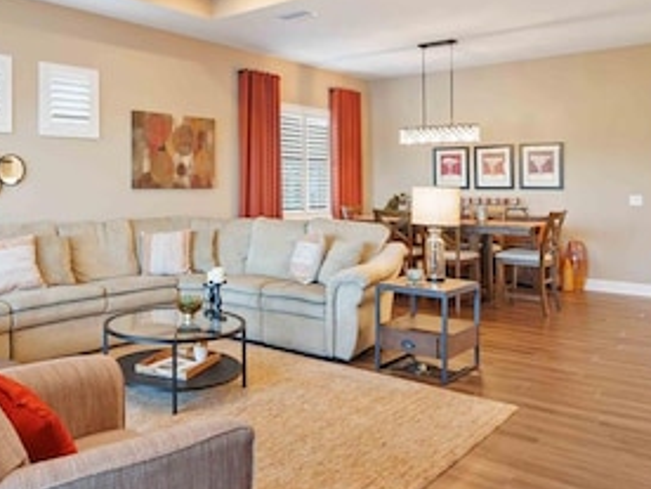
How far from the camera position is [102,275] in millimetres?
5215

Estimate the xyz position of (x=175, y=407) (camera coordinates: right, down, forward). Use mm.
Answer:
(-881, 926, 3656)

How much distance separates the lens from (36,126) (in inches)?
200

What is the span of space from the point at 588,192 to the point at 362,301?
16.0ft

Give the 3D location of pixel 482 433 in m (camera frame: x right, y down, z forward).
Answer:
(0.76, 0.96, 3.68)

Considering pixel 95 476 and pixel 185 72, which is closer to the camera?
pixel 95 476

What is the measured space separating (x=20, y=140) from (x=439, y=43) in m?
4.80

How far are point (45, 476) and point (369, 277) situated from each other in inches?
145

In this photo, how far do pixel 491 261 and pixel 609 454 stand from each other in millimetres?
4487

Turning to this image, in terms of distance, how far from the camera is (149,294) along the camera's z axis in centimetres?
511

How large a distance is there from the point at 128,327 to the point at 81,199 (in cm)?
210

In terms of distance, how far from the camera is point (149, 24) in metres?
6.00

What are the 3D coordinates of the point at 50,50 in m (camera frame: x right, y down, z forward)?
(-2.41, -1.69, 5.12)

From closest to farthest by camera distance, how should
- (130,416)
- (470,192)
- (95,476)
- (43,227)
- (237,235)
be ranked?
(95,476) → (130,416) → (43,227) → (237,235) → (470,192)

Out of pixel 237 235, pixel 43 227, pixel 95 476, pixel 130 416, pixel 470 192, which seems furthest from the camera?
pixel 470 192

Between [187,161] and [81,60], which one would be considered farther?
[187,161]

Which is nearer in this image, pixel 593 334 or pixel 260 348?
pixel 260 348

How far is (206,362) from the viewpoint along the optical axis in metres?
3.99

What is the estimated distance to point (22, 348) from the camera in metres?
4.10

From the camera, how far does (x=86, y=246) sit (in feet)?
17.0

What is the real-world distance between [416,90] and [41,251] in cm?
645

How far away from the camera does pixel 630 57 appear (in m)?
8.25

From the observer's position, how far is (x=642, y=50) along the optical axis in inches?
322
